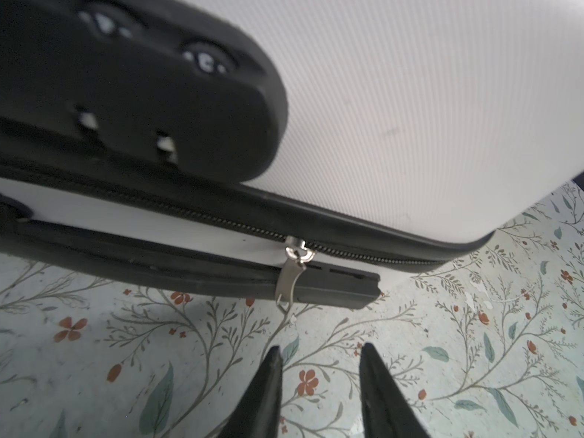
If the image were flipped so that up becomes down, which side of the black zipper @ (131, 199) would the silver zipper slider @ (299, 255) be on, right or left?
right
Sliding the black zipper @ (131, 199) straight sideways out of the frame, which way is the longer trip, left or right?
right
